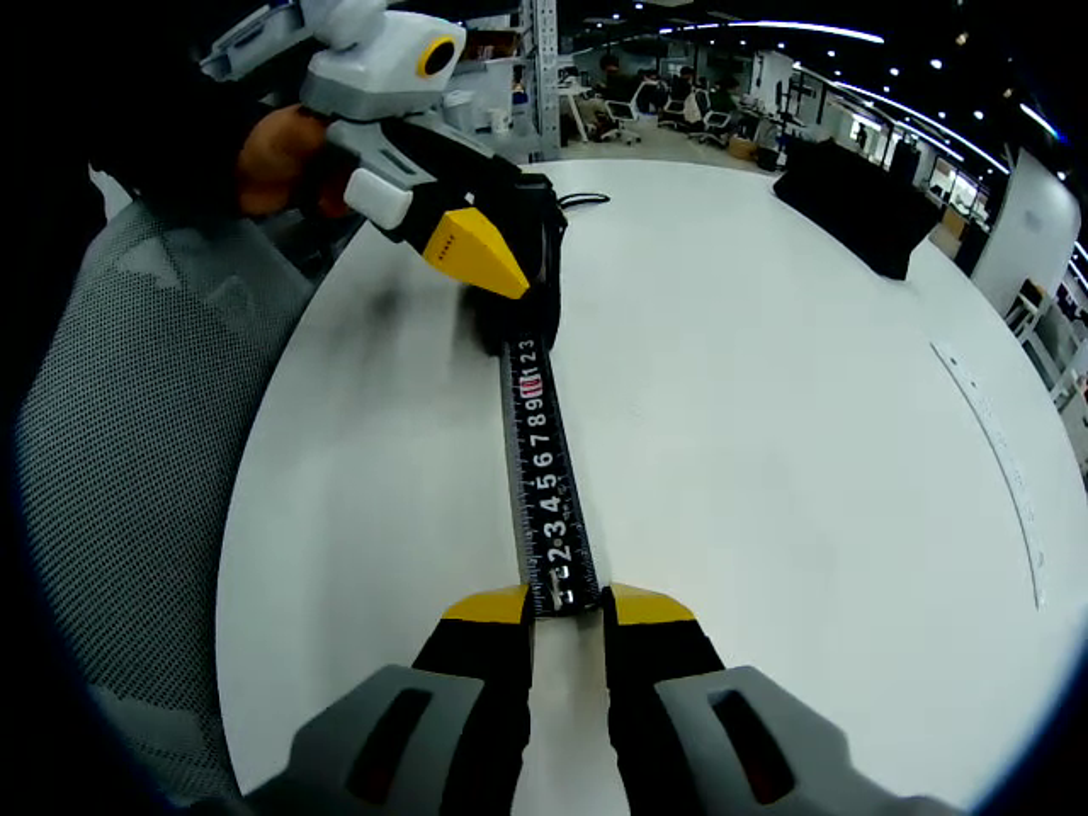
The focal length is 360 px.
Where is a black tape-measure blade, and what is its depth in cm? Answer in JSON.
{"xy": [549, 526], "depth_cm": 12.8}
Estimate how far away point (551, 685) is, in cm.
10.4
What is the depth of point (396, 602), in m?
0.123
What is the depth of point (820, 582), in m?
0.116
